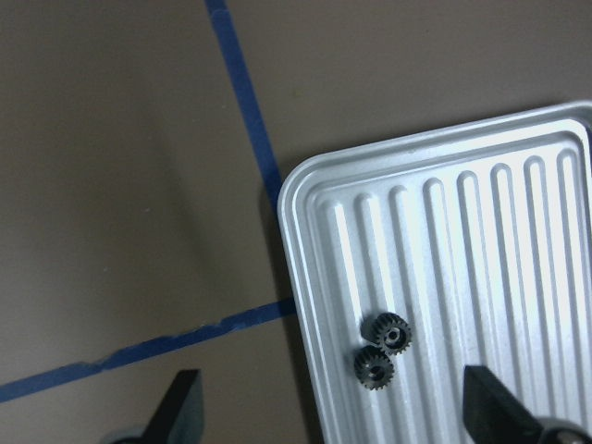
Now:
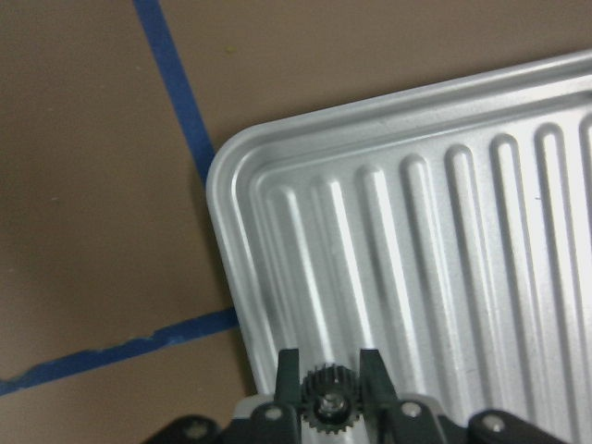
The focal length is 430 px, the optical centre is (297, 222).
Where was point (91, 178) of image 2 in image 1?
[176, 192]
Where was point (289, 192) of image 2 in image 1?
[338, 206]
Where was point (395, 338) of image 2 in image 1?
[415, 322]
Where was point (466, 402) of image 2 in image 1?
hidden
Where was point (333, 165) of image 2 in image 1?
[373, 185]
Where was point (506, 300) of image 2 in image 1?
[500, 291]
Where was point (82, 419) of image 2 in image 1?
[157, 395]
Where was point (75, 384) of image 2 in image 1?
[152, 365]
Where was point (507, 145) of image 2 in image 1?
[503, 172]
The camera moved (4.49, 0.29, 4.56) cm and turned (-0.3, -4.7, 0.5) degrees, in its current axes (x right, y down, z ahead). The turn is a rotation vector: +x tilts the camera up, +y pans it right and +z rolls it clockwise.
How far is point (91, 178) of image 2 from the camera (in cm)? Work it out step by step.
In image 1: (176, 192)
Lens distortion: small
Without the rotation = (176, 192) rotated by (0.3, 4.7, -0.5) degrees = (213, 191)
Shift in x = 213 - 91 = 122 px
Pixels from centre = 213 - 297 = -84 px
Depth = (focal length × move right - pixels from centre × move ahead) / shift = (430 × 4.49 - (-84) × 4.56) / 122 = (1930.7 - (-383.04)) / 122 = 2313.74 / 122 = 19.0 cm
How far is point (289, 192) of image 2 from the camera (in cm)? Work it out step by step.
In image 1: (338, 206)
Lens distortion: small
Without the rotation = (338, 206) rotated by (0.3, 4.7, -0.5) degrees = (374, 203)
Shift in x = 374 - 289 = 85 px
Pixels from centre = 374 - 297 = 77 px
Depth = (focal length × move right - pixels from centre × move ahead) / shift = (430 × 4.49 - 77 × 4.56) / 85 = (1930.7 - 351.12) / 85 = 1579.58 / 85 = 18.6 cm
